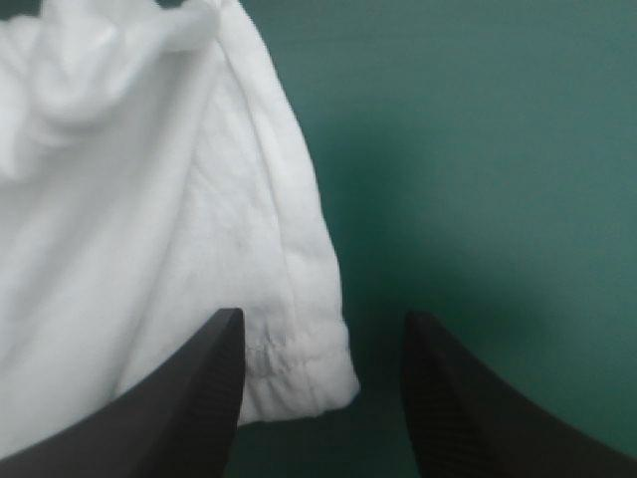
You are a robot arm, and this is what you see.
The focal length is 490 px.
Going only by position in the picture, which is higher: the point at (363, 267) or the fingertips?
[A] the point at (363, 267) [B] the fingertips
A
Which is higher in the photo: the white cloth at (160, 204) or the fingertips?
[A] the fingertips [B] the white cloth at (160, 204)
B
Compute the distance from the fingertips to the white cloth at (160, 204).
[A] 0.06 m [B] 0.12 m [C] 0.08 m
A
